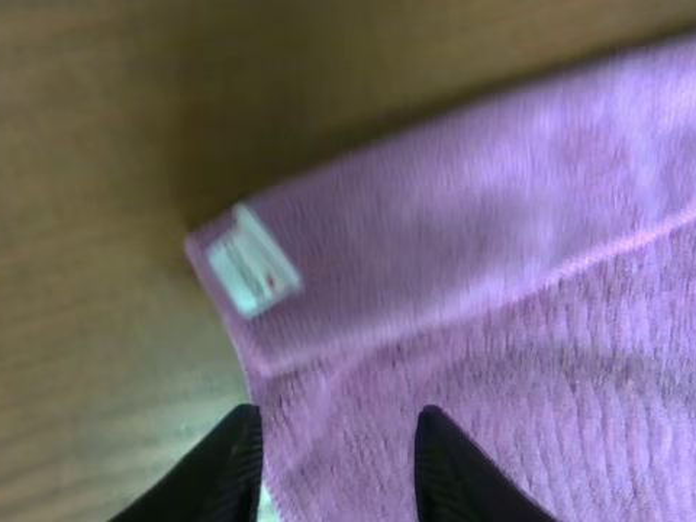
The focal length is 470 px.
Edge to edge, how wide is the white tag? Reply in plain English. I'd say 0.022 m.
